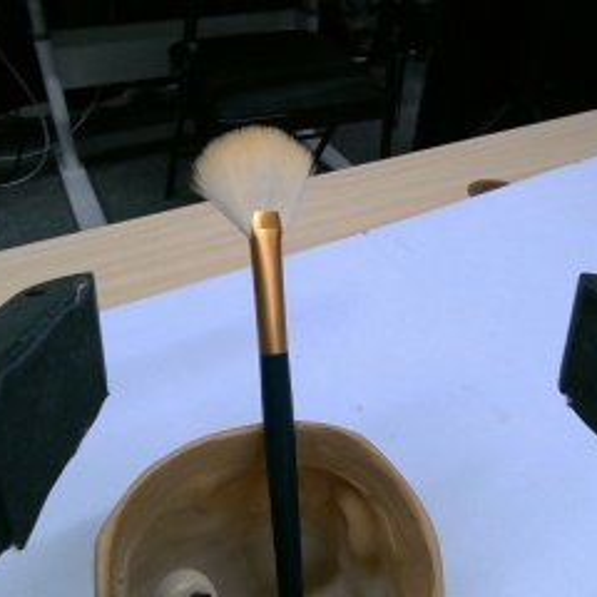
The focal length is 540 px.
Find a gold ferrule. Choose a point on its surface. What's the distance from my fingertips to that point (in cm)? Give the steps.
Where the fingertips would meet: at (345, 329), depth ≈ 11.2 cm
Gold ferrule: at (264, 240), depth ≈ 11.9 cm
Forward = object depth - fingertip depth = 11.9 - 11.2 = 0.7 cm
Right of the fingertips ≈ -1.7 cm
Down from the fingertips ≈ -1.9 cm
Distance = √(forward² + right² + down²) = √(0.7² + (-1.7)² + (-1.9)²) = 2.6 cm
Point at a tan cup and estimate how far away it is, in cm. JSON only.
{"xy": [187, 521], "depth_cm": 15.0}
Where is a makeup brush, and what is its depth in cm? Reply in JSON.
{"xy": [254, 165], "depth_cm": 11.6}
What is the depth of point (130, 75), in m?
1.416
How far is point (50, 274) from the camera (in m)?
0.305
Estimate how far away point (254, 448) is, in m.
0.144
